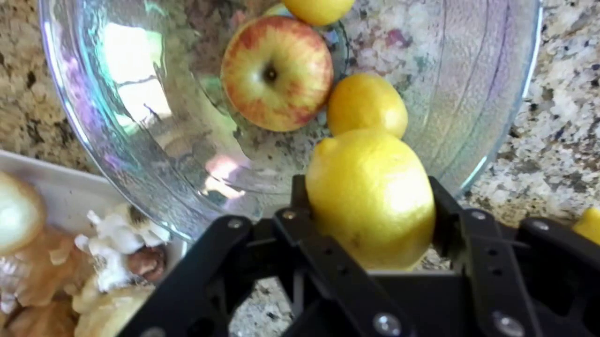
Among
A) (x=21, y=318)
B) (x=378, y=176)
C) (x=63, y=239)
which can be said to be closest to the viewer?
(x=378, y=176)

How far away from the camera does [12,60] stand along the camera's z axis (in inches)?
13.50

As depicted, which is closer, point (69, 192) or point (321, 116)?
point (321, 116)

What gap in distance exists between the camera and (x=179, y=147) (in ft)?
1.013

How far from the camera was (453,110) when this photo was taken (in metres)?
0.236

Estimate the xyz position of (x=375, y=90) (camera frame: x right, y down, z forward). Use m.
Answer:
(0.050, -0.054, 0.234)

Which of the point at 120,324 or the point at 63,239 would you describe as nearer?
the point at 120,324

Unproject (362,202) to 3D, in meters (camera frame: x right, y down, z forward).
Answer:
(0.023, 0.013, 0.132)

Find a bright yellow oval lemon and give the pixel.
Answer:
(375, 201)

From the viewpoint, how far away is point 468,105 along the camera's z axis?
0.226 metres

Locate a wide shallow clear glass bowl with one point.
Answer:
[473, 94]

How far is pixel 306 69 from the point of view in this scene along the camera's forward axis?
232 mm

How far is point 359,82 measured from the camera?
240 millimetres

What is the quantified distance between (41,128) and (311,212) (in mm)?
359

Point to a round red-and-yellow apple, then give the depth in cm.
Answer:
[277, 73], 23.7 cm

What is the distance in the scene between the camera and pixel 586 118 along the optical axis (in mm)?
283

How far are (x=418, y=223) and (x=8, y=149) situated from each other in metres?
0.442

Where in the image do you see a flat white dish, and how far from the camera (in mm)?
[71, 187], 362 mm

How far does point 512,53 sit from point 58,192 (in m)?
0.425

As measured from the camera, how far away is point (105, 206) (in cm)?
36.2

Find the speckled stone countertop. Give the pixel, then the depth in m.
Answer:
(569, 103), 0.281 m

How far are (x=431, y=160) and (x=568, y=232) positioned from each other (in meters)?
0.132
